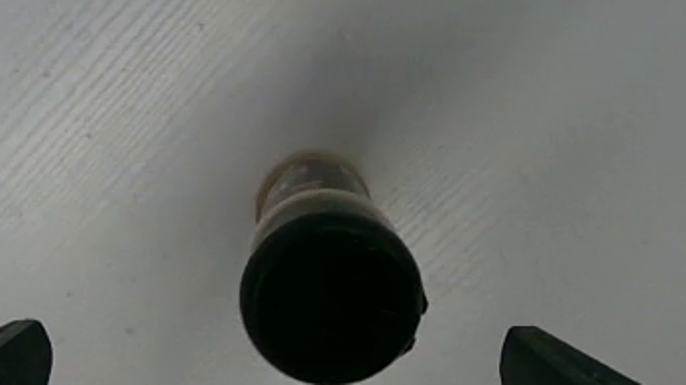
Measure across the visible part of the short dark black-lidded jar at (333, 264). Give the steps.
True span ≈ 3.8 cm
Endpoints: (244, 322), (392, 227)
Span in the image = √((392 − 244)² + (322 − 227)²) = 176 px
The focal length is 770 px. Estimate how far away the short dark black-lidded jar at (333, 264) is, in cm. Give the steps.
Depth = focal length × true span / span in the image = 770 × 3.8 / 176 = 16.6 cm
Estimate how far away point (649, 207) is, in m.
0.271
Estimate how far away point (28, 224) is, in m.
0.265
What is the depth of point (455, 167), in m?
0.265
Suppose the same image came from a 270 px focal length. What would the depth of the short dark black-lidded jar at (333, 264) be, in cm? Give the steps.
Depth = focal length × true span / span in the image = 270 × 3.8 / 176 = 5.8 cm
